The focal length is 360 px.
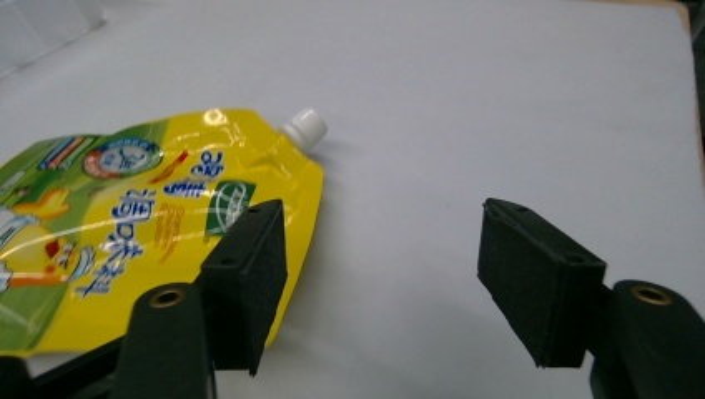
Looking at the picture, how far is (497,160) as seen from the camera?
0.22 meters

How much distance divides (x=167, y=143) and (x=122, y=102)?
0.11 m

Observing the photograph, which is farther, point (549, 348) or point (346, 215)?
point (346, 215)

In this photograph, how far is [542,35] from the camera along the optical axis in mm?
314

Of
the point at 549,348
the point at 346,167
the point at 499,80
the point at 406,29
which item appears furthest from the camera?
the point at 406,29

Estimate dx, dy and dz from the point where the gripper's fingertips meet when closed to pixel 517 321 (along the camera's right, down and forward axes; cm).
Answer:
(3.0, 2.2, -2.8)

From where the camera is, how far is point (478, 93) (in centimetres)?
26.4

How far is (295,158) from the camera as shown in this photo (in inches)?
8.57

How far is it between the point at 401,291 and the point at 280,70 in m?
0.22

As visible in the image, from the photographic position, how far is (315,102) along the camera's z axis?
0.27 metres

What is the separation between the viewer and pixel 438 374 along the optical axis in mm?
144

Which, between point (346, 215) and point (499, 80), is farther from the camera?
point (499, 80)

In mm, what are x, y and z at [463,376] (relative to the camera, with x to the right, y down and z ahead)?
(44, 70, 143)

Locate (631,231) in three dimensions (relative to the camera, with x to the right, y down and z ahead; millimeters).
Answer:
(139, 16, 179)

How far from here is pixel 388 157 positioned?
229 mm

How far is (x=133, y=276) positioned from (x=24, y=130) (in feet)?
0.66

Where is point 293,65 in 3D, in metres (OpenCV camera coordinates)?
(-0.050, -0.115, 0.311)

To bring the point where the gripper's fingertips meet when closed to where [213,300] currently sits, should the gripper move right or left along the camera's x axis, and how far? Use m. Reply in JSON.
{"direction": "left", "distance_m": 0.036}

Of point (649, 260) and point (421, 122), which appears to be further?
point (421, 122)

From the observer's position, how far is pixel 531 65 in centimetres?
28.4

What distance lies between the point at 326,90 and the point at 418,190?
0.12 metres

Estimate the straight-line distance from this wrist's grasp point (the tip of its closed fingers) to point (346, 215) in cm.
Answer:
8.9

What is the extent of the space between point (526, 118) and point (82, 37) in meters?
0.45

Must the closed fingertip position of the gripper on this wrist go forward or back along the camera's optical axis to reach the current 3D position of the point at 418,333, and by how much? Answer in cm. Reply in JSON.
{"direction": "forward", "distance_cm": 4.3}

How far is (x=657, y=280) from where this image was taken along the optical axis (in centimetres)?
16.2

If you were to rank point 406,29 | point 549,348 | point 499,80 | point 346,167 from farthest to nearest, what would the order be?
point 406,29
point 499,80
point 346,167
point 549,348

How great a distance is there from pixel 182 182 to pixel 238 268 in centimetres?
16.7
